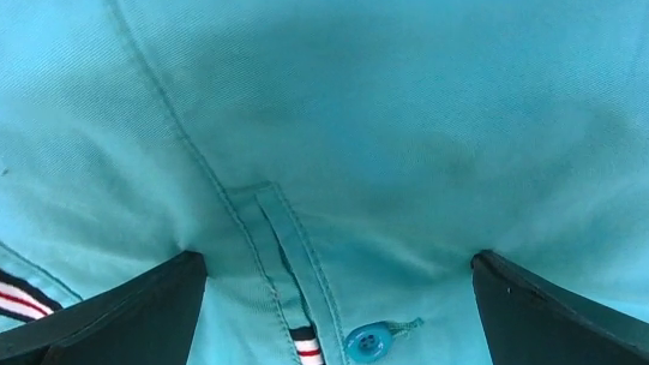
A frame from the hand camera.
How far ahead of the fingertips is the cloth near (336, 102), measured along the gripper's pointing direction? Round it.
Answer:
2cm
